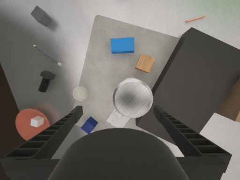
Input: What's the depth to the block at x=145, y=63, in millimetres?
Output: 224 millimetres.
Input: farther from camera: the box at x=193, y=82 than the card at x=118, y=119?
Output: No.
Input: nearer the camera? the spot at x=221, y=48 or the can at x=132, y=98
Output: The can at x=132, y=98.
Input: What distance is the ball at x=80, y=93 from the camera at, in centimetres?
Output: 24.8 centimetres.
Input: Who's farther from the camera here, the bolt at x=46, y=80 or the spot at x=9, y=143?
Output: The spot at x=9, y=143.
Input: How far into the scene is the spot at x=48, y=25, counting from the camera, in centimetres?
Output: 26.7 centimetres.
